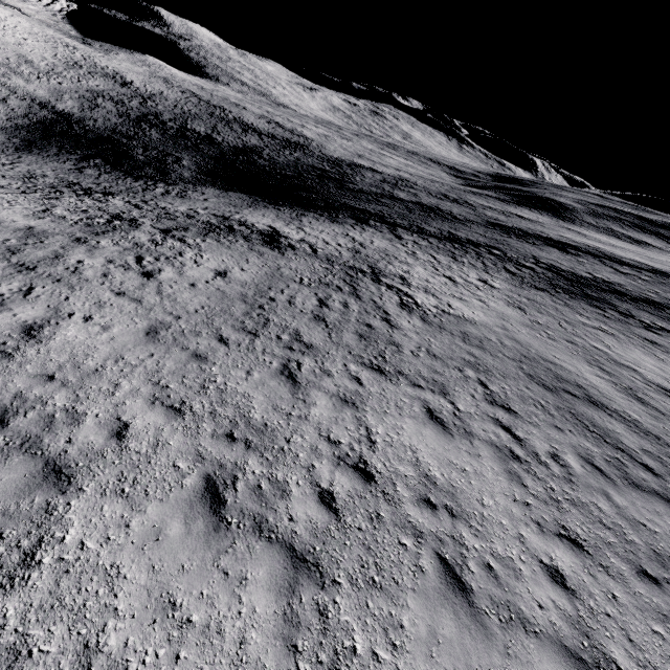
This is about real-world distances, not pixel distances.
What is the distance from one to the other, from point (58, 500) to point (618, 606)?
9038mm

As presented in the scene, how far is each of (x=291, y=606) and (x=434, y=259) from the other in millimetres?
26256

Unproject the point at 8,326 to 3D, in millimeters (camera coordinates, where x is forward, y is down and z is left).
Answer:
(8398, -223, 8175)

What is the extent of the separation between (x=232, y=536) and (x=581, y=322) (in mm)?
22700

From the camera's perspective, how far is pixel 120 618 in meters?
3.99

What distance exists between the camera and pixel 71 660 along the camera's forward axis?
142 inches

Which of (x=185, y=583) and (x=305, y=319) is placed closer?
(x=185, y=583)

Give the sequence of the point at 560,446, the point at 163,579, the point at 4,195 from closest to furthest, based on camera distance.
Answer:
the point at 163,579, the point at 560,446, the point at 4,195

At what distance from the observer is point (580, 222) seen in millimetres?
73750

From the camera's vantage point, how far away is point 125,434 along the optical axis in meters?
6.28

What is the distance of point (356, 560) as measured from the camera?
17.1 feet

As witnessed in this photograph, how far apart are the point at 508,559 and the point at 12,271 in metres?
15.9

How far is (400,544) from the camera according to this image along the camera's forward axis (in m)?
5.61

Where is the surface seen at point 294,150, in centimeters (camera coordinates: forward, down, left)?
(7512, -4144, 904)

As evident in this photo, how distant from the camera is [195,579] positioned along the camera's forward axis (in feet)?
14.8

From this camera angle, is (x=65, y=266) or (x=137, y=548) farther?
(x=65, y=266)

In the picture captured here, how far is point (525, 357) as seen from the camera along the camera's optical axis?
13.9 meters

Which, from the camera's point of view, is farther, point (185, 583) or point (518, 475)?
point (518, 475)

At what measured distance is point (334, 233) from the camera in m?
29.5

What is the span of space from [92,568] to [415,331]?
39.3 feet

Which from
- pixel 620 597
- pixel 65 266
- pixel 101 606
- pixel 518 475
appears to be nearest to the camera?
pixel 101 606

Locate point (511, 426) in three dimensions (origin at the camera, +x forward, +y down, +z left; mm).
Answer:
(9406, 2572, -4953)

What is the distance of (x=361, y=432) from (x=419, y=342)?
614cm
